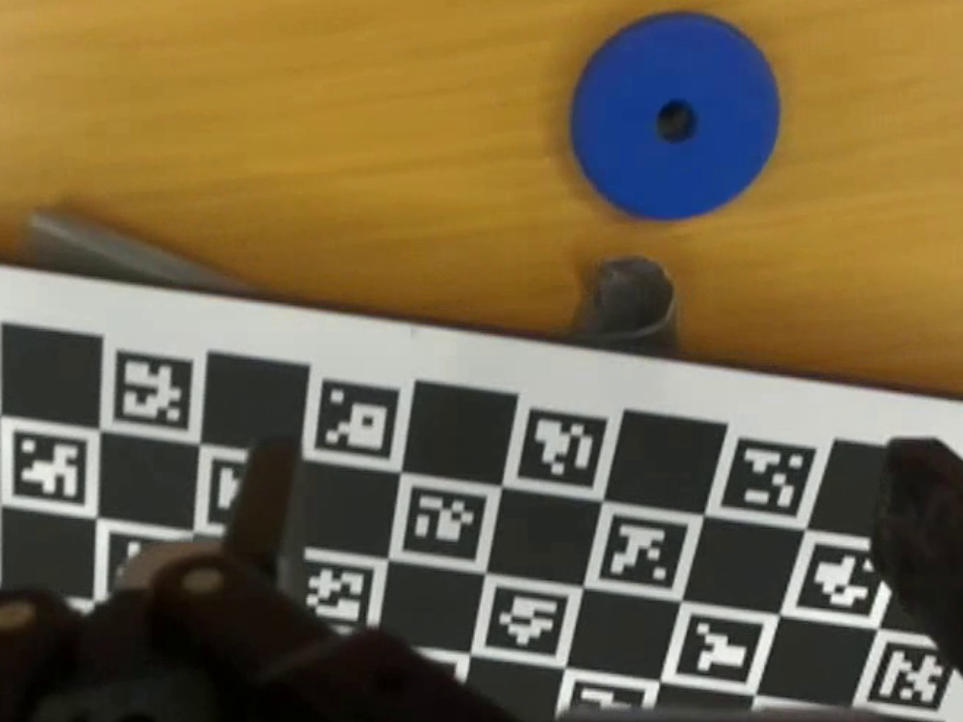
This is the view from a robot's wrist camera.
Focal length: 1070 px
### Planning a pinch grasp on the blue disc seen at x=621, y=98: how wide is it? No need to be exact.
4 cm

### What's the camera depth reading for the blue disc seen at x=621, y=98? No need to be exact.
20 cm

